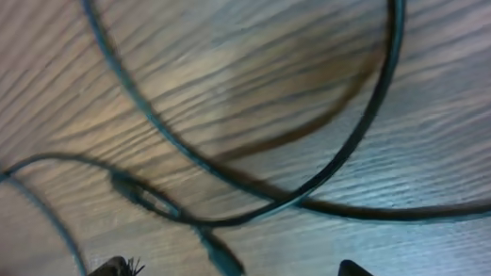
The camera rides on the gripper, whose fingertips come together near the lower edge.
How far does the small plug located at column 229, row 267 lie from the point of view of this shot? Spell it out.
Answer: Twenty centimetres
